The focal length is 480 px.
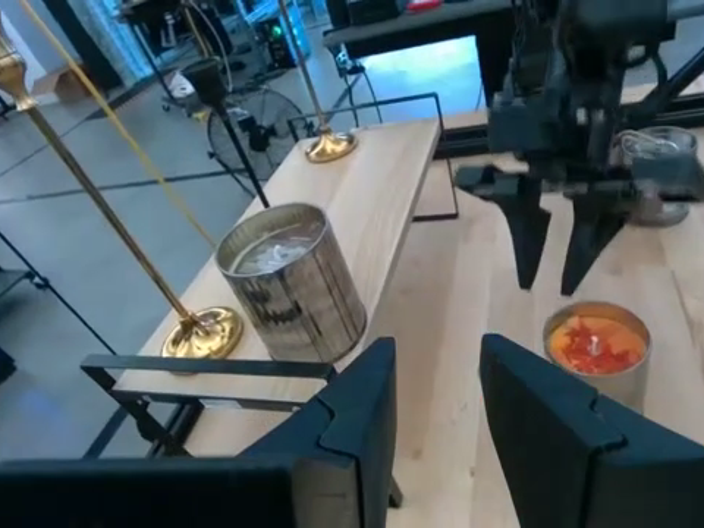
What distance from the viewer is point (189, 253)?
8.543 feet

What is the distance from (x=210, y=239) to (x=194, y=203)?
23.54 inches

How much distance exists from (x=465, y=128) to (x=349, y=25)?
461 mm

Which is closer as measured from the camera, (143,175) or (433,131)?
(433,131)

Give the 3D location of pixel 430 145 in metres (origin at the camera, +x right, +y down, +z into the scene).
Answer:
(0.089, -0.133, 0.530)

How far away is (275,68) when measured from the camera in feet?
14.646

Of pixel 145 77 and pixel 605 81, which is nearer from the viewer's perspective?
pixel 605 81

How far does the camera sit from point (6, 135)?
5305mm

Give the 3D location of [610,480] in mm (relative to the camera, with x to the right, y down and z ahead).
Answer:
(30, 25, 51)

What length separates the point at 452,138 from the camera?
80.6cm

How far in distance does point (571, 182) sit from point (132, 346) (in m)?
2.158

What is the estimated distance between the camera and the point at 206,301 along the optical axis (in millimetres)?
425

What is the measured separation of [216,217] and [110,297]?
687mm

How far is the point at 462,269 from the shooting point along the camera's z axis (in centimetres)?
57.4

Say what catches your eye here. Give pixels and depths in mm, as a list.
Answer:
- shiny tin (289, 282): 281 mm

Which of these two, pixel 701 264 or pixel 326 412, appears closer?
pixel 326 412

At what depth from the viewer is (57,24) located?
469.8cm

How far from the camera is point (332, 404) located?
0.072 m
